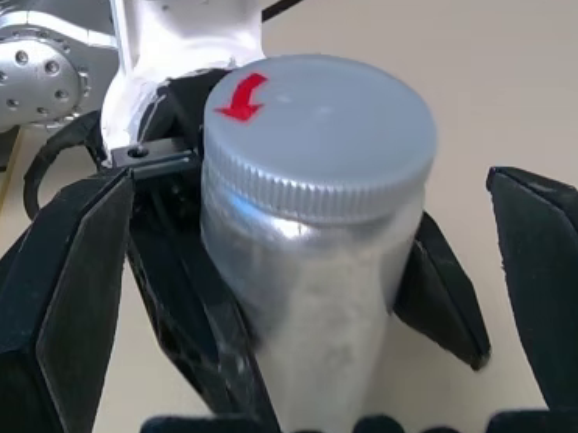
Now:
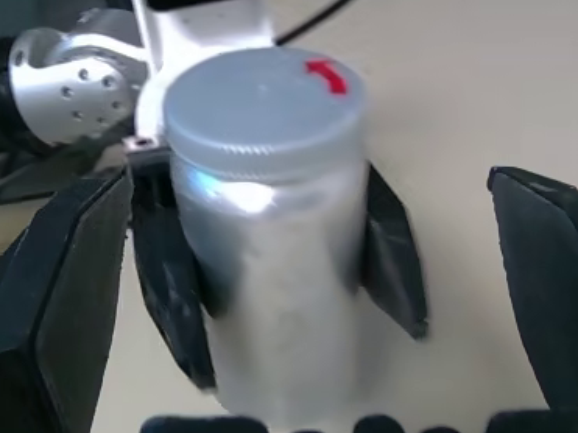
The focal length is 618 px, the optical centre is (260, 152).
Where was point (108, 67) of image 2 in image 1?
[51, 50]
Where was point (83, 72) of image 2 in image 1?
[21, 55]
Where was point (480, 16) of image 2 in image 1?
[417, 10]
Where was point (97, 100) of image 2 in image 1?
[37, 87]
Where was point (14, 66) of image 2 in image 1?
out of view
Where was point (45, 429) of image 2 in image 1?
on the gripper
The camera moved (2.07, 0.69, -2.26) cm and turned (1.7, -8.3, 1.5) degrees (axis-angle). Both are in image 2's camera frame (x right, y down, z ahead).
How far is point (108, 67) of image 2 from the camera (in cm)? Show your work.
In image 1: (51, 50)
Lens distortion: small
Without the rotation = (51, 50) rotated by (-1.7, 8.3, -1.5) degrees = (145, 76)
Disparity in x = 145 - 108 = 37 px
Pixels from centre = 145 - 260 = -115 px
Depth = (focal length * move right - pixels from centre * move ahead) / disparity = (618 * 2.07 - (-115) * (-2.26)) / 37 = (1279.26 - 259.9) / 37 = 1019.36 / 37 = 27.6 cm
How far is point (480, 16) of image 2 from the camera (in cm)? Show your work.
In image 1: (417, 10)
Lens distortion: small
Without the rotation = (417, 10) rotated by (-1.7, 8.3, -1.5) degrees = (511, 17)
Disparity in x = 511 - 480 = 31 px
Pixels from centre = 511 - 260 = 251 px
Depth = (focal length * move right - pixels from centre * move ahead) / disparity = (618 * 2.07 - 251 * (-2.26)) / 31 = (1279.26 - (-567.26)) / 31 = 1846.52 / 31 = 59.6 cm
